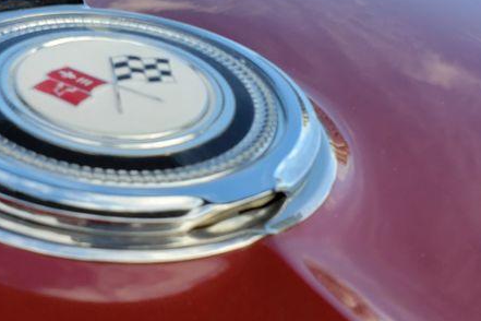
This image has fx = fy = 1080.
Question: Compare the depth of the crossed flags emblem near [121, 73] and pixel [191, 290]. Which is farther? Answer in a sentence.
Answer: Between pixel [191, 290] and the crossed flags emblem near [121, 73], the one that lies farther from the camera is the crossed flags emblem near [121, 73].

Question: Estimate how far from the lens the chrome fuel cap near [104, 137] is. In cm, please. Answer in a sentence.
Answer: The chrome fuel cap near [104, 137] lies at roughly 33.3 cm from the camera.

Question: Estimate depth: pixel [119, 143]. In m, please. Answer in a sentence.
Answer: From the lens, pixel [119, 143] is about 0.331 m away.

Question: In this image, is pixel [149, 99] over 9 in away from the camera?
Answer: Yes

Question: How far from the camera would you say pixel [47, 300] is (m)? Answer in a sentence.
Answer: From the lens, pixel [47, 300] is about 0.304 m away.

